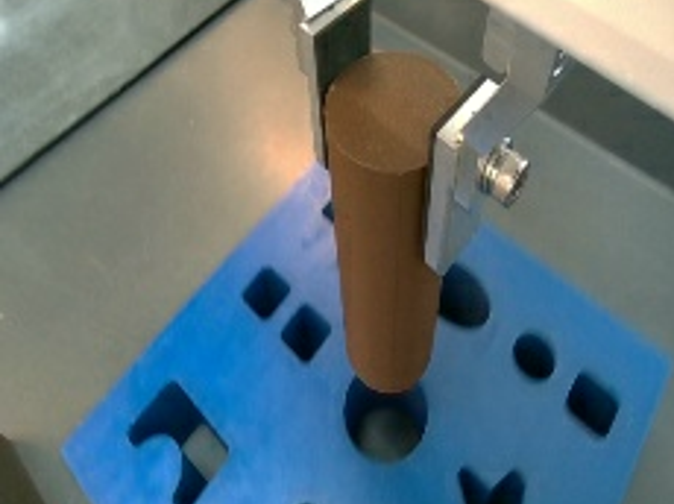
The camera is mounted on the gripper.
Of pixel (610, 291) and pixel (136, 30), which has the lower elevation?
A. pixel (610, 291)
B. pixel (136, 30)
A
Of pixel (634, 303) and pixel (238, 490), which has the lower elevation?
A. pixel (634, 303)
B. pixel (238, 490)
A
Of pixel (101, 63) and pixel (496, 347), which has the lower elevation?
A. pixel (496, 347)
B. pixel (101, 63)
B
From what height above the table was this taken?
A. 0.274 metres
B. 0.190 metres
A
